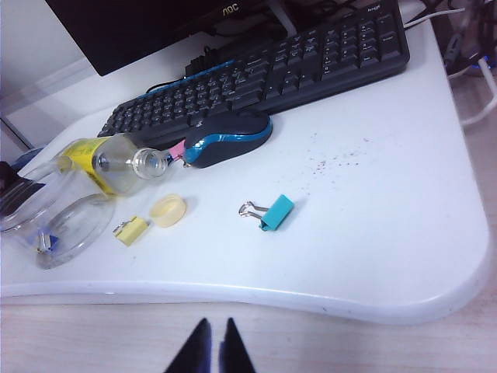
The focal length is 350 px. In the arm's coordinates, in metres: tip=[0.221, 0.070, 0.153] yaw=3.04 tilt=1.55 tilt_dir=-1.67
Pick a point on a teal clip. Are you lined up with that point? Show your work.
Teal clip: pixel (276, 213)
Going straight down, the gripper lands: below the picture
Error right in the picture: about -0.007 m
Error up in the picture: about 0.136 m
Picture right, in the arm's axes = (cos(yaw), sin(yaw)) = (cos(3.04), sin(3.04)) = (-0.995, 0.101)
Picture up, in the arm's axes = (-sin(yaw), cos(yaw)) = (-0.101, -0.995)
Move = error right * picture right + error up * picture up = -0.007 * (-0.995, 0.101) + 0.136 * (-0.101, -0.995) = (-0.007, -0.136) m
Target = tip + move = (0.221, 0.070) + (-0.007, -0.136) = (0.214, -0.066) m
Length of the move = sqrt((-0.007)^2 + (-0.136)^2) = 0.136 m
Lined up (within 0.02 m)? 0.136 >= 0.02, so no
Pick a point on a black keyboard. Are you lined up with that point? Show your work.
Black keyboard: pixel (342, 54)
Going straight down, the gripper lands: below the picture
Error right in the picture: about 0.086 m
Error up in the picture: about 0.319 m
Picture right, in the arm's axes = (cos(yaw), sin(yaw)) = (cos(3.04), sin(3.04)) = (-0.995, 0.101)
Picture up, in the arm's axes = (-sin(yaw), cos(yaw)) = (-0.101, -0.995)
Move = error right * picture right + error up * picture up = 0.086 * (-0.995, 0.101) + 0.319 * (-0.101, -0.995) = (-0.118, -0.309) m
Target = tip + move = (0.221, 0.070) + (-0.118, -0.309) = (0.103, -0.239) m
Length of the move = sqrt((-0.118)^2 + (-0.309)^2) = 0.331 m
Lined up (within 0.02 m)? 0.331 >= 0.02, so no
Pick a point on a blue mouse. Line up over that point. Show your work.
Blue mouse: pixel (227, 135)
Going straight down, the gripper lands: below the picture
Error right in the picture: about -0.045 m
Error up in the picture: about 0.251 m
Picture right, in the arm's axes = (cos(yaw), sin(yaw)) = (cos(3.04), sin(3.04)) = (-0.995, 0.101)
Picture up, in the arm's axes = (-sin(yaw), cos(yaw)) = (-0.101, -0.995)
Move = error right * picture right + error up * picture up = -0.045 * (-0.995, 0.101) + 0.251 * (-0.101, -0.995) = (0.019, -0.254) m
Target = tip + move = (0.221, 0.070) + (0.019, -0.254) = (0.240, -0.184) m
Length of the move = sqrt(0.019^2 + (-0.254)^2) = 0.255 m
Lined up to begin with (within 0.02 m)? 0.255 >= 0.02, so no
